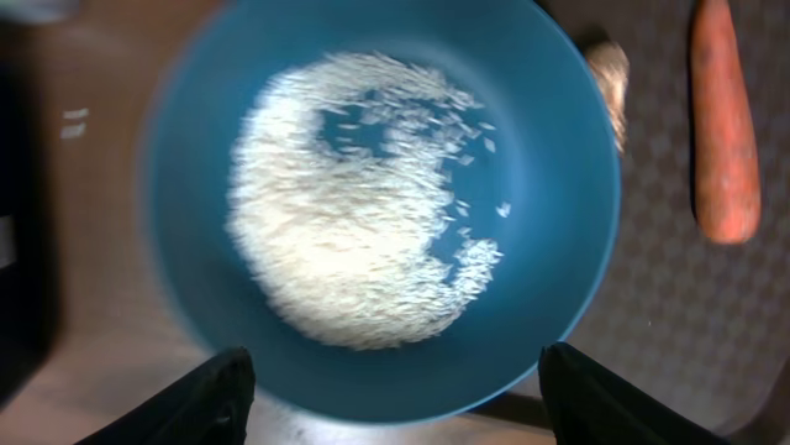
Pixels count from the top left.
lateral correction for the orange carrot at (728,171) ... right
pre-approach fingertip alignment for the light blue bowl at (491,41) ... right by 43 millimeters, up by 67 millimeters
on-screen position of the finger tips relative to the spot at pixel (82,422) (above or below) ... above
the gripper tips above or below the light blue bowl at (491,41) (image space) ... below
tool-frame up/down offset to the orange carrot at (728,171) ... up by 4 millimeters
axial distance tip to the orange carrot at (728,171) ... 132 millimeters
